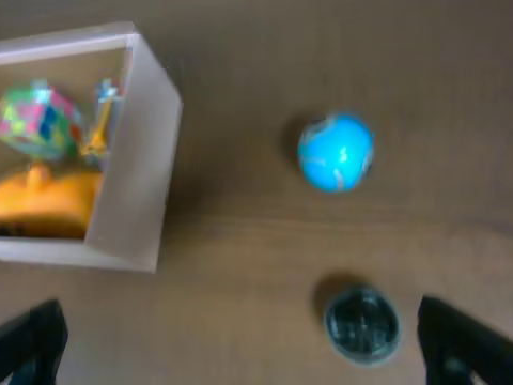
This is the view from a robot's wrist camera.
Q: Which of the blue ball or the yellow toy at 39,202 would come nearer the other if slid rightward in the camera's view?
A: the yellow toy
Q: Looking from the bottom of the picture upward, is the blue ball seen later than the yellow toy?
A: yes
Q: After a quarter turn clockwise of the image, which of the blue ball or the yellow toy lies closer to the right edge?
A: the blue ball
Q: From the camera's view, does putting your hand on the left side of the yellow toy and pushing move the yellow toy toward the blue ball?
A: yes
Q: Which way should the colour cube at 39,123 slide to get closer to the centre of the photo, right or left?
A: right
